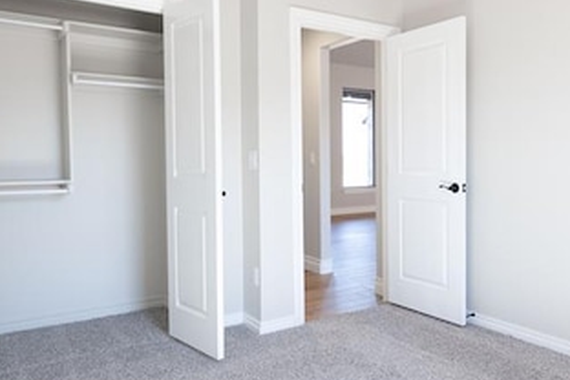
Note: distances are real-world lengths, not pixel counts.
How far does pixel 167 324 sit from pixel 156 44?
6.77ft

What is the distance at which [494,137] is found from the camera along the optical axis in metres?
3.37

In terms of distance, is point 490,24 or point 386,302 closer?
point 490,24

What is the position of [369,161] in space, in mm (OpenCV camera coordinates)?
(1545, -506, 9598)

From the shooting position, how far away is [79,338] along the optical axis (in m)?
3.78

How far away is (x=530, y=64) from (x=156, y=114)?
9.01ft

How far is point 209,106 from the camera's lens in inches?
126

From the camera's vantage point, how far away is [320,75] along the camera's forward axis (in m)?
5.39

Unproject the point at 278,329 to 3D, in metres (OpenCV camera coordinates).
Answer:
(-0.02, 0.93, 3.72)

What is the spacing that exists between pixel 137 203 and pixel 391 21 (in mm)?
2360

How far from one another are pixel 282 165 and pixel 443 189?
1.10 metres

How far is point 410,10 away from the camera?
4069mm

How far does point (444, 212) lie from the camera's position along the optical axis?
3602 millimetres

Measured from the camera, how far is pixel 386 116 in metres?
4.07

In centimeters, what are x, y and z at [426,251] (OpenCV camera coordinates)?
(102, 44, 378)

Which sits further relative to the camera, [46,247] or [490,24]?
[46,247]

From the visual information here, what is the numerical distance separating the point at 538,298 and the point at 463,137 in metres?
1.12

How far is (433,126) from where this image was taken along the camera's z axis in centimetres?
364

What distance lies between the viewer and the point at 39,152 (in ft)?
13.4

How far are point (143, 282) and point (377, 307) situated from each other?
1769 millimetres

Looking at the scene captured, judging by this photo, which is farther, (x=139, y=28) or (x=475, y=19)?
(x=139, y=28)
